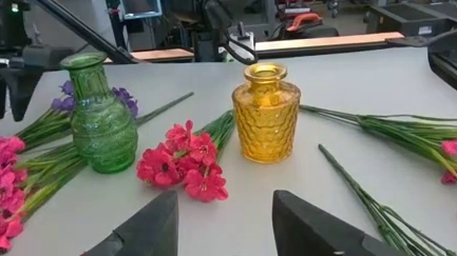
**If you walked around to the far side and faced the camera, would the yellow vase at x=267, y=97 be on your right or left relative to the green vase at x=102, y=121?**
left

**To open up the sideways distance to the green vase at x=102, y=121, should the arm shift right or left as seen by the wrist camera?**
right

